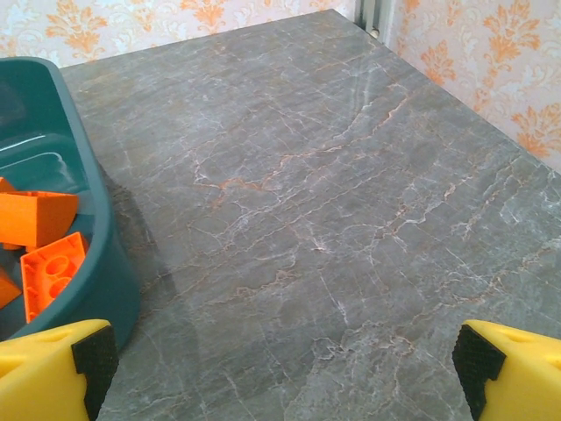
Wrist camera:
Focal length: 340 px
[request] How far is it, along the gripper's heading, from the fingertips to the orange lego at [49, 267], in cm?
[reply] Counting only the direction the gripper points, the orange lego at [49, 267] is ahead of the jaw tips by 8.2 centimeters.
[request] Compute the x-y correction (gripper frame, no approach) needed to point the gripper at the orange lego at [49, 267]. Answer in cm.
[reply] In the gripper frame, pointing the fingers straight at the orange lego at [49, 267] calls for a shift of 12.7 centimeters to the left and 3.7 centimeters down.
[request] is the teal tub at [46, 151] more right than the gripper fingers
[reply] no
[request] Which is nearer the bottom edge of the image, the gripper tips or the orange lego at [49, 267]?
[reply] The gripper tips are nearer the bottom of the image than the orange lego at [49, 267].
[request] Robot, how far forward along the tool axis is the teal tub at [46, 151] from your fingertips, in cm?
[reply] In the gripper's forward direction, the gap from the tips to the teal tub at [46, 151] measures 19.3 centimeters.
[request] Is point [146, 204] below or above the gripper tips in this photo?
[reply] Point [146, 204] appears above the gripper tips in the photo.
